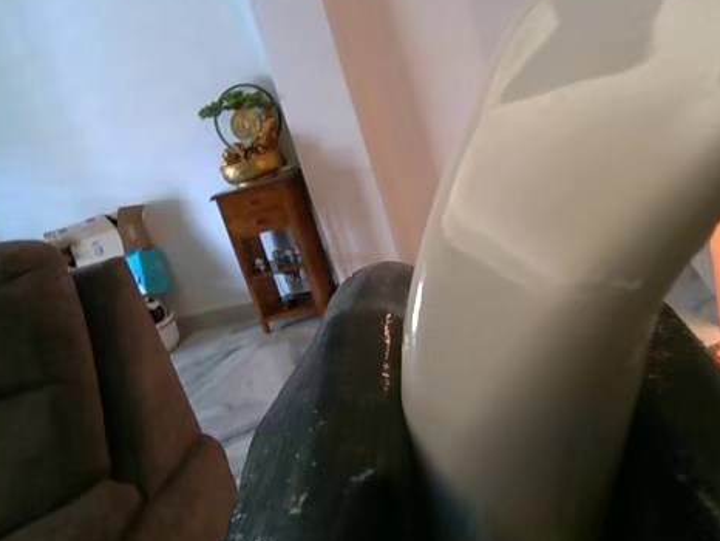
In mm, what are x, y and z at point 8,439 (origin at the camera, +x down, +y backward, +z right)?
(239, -897, -496)

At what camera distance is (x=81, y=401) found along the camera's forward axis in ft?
3.06

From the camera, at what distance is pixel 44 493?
904mm

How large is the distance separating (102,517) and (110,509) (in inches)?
0.65

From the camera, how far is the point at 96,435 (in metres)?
0.95

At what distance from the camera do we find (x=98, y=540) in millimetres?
883

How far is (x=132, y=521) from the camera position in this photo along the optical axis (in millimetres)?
938

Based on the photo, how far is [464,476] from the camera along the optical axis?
5.9 centimetres

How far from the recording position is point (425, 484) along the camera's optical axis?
2.40 inches

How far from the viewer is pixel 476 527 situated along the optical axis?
0.06 metres

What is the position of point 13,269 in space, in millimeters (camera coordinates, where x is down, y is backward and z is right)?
(-1, -910, -497)

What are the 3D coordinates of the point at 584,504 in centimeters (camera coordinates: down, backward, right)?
(2.3, -6.0, 2.2)

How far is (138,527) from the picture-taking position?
94.4cm
